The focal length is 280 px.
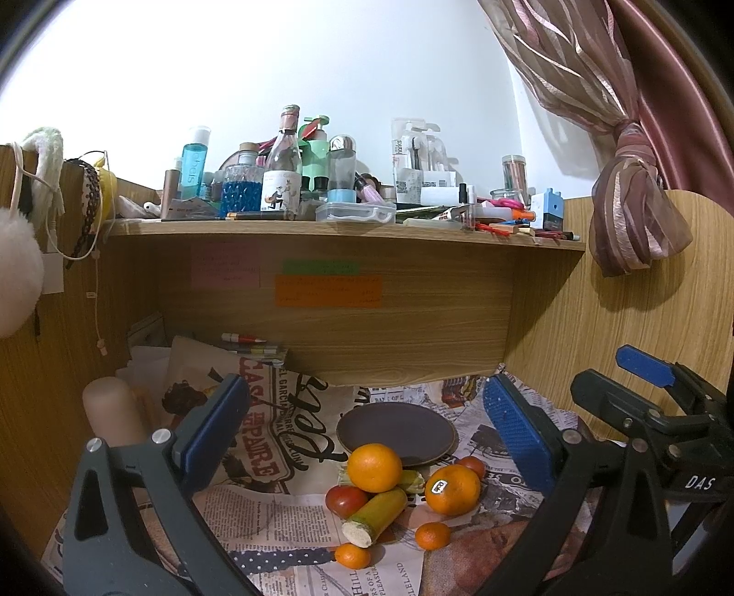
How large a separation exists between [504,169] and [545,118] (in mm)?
194

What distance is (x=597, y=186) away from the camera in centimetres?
26.5

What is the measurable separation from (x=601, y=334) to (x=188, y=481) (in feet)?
1.710

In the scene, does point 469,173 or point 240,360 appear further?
point 469,173

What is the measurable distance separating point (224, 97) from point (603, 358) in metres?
0.878

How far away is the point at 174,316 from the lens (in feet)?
1.573

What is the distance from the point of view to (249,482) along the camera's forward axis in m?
0.293

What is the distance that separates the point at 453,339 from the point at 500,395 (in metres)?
0.525

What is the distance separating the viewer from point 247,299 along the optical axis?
0.508 metres

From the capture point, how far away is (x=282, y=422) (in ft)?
1.456

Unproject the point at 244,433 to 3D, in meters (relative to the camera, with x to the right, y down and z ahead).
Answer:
(-0.203, 0.227, 0.394)

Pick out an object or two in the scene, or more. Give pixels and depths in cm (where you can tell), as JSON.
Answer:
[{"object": "cluttered wooden shelf", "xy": [345, 229], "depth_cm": 30.8}, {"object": "yellow-green stalk", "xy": [376, 516], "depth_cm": 21.7}, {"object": "cream cylinder", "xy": [112, 415]}, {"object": "dark round plate", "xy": [397, 432], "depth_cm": 44.9}, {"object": "tied curtain", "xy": [633, 216]}]

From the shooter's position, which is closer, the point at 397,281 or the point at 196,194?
the point at 196,194

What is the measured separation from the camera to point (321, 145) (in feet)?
1.351

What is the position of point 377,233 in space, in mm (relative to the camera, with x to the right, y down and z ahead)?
(12, -71, 315)

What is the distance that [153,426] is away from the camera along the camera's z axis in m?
0.314

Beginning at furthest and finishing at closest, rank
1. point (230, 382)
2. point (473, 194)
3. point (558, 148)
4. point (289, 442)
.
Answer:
1. point (558, 148)
2. point (289, 442)
3. point (473, 194)
4. point (230, 382)

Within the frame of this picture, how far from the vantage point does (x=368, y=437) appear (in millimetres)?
430
